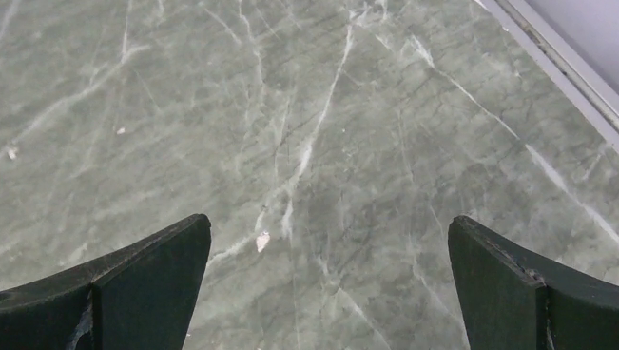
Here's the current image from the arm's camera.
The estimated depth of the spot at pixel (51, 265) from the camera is 9.6 inches.
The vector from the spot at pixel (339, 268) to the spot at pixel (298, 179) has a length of 2.3 inches.
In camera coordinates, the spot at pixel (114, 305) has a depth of 3.6 inches.
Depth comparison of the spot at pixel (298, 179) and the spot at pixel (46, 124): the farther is the spot at pixel (46, 124).
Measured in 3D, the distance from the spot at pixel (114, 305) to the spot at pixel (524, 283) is 3.5 inches.
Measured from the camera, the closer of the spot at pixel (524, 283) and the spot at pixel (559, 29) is the spot at pixel (524, 283).
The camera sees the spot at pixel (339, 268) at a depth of 8.2 inches.
